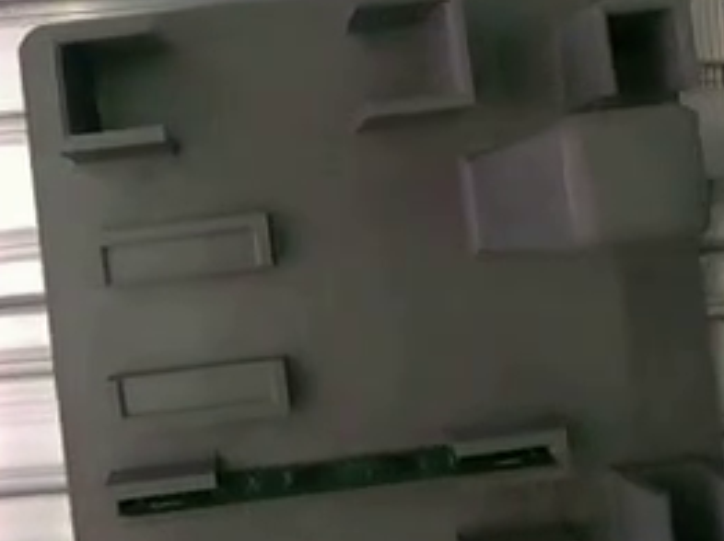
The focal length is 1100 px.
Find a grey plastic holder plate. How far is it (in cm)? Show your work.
Position in the image: (302, 371)
Edge pixels: (54, 336), (697, 265)
Size in pixels = sqrt((697 - 54)^2 + (336 - 265)^2) = 647 px
True size ≈ 21.5 cm
Distance from the camera = focal length * true size / size in pixels = 1100 * 21.5 / 647 = 36.6 cm
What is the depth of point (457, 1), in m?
0.327
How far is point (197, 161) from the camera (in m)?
0.362
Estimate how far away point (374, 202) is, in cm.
36.2
